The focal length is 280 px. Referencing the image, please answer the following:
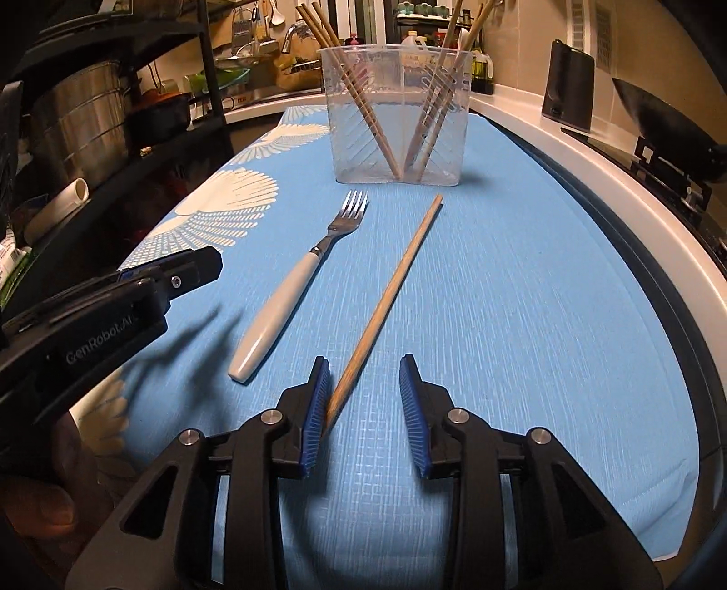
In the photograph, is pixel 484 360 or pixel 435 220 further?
pixel 435 220

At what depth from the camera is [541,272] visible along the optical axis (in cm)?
17.6

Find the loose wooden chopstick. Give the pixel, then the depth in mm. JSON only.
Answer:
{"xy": [386, 300], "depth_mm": 160}

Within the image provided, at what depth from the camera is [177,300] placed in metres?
0.178

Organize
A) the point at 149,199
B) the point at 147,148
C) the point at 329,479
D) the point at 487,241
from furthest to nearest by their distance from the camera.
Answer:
the point at 149,199, the point at 147,148, the point at 487,241, the point at 329,479

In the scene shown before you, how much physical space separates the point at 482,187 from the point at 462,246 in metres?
0.124

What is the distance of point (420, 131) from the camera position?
245mm

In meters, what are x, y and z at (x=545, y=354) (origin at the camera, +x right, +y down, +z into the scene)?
(0.104, 0.032, 0.132)

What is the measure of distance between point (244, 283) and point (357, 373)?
4.27 inches

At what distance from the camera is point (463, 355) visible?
0.137 meters

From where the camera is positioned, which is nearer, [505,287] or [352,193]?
[505,287]

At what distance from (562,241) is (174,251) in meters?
0.364

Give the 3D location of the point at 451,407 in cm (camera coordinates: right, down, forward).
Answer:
(3.0, 3.7, 8.6)

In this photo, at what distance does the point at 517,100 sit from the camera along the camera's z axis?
71.0 centimetres

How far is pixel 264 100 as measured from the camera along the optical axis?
1039 mm

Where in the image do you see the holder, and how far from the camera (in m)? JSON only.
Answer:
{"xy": [395, 114], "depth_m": 0.234}

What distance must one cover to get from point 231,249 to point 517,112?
2.244 feet

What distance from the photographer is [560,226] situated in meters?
0.219

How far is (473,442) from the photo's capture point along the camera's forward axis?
2.59 inches
